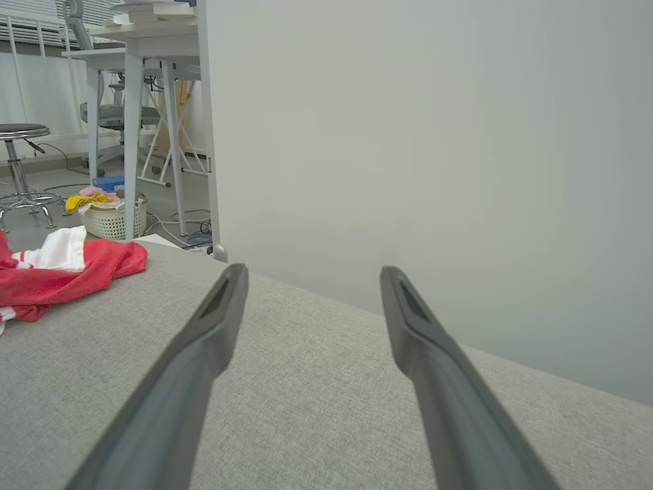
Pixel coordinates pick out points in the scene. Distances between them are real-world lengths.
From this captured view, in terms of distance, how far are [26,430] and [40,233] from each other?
166.9 cm

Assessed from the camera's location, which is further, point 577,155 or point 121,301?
point 577,155

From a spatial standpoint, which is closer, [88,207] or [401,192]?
[401,192]

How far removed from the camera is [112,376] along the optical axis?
25.9cm

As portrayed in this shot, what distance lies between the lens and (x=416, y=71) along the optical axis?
0.483 meters

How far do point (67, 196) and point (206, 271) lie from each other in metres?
2.156

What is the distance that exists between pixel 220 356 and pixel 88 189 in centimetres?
178.8

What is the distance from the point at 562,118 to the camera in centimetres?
42.3

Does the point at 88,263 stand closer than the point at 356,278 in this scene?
Yes

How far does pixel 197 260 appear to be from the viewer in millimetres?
493

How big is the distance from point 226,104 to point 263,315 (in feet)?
1.648

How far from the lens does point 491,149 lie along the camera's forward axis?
471 mm

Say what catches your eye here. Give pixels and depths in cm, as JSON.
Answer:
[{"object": "pale wall", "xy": [479, 135], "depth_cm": 47.2}, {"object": "laundry basket", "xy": [109, 217], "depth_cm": 133.2}, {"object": "garment", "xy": [24, 279], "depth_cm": 29.9}]

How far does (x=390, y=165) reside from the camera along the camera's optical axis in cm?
54.7

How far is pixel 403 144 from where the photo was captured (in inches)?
20.73

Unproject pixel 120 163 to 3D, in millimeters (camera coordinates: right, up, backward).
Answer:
(-1764, 695, -2710)

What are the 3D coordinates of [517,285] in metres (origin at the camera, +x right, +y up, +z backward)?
(0.280, -0.060, -0.511)

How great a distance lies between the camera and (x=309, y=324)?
0.354 metres
